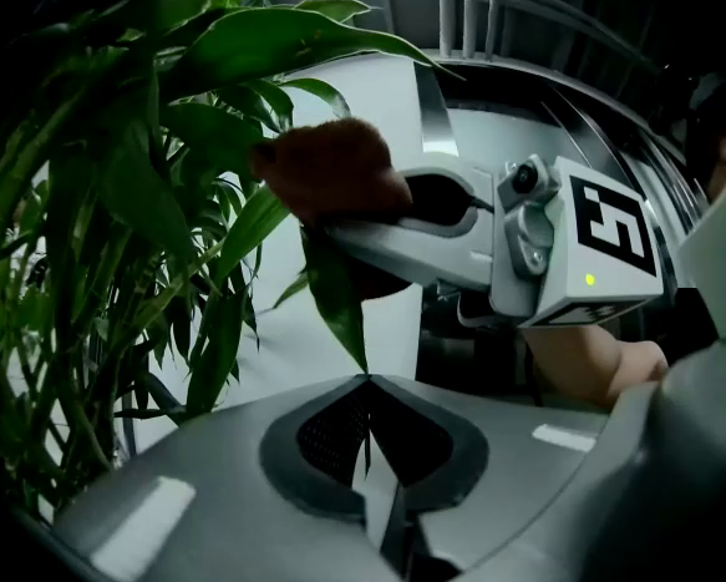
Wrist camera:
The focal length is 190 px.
The spot at column 440, row 131 has a depth from the camera of 36.2 cm.
The spot at column 410, row 132 has a depth from the camera of 41.7 cm.
The spot at column 533, row 211 has a depth from the camera of 8.9 cm.
The spot at column 477, row 213 has a depth from the camera of 10.6 cm.
The spot at column 260, row 359 has a depth from the camera of 36.8 cm.
